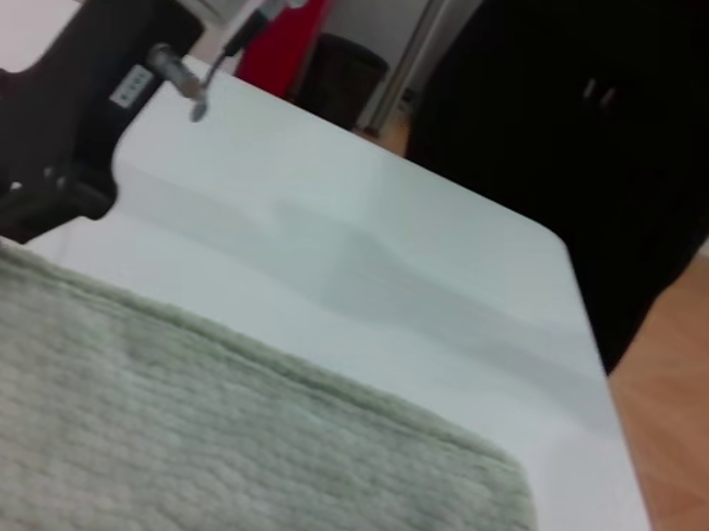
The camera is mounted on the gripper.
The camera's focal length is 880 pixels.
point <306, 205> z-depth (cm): 56
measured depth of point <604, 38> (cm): 94
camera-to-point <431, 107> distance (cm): 113
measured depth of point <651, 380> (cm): 237
